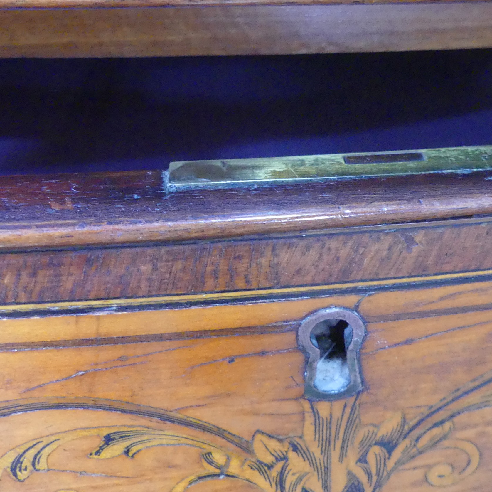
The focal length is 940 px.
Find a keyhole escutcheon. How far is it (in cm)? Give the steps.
Position in the image: (332, 353)
Endpoints: (330, 400), (333, 306)
Span in the image = sqrt((333 - 330)^2 + (400 - 306)^2) = 94 px
Real span: about 1.8 cm
Distance = focal length * real span / span in the image = 940 * 1.8 / 94 = 18.0 cm
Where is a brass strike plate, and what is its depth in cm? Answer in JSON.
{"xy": [340, 166], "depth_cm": 17.4}
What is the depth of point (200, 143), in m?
0.21
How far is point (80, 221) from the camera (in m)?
0.15
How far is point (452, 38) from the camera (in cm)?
18.3
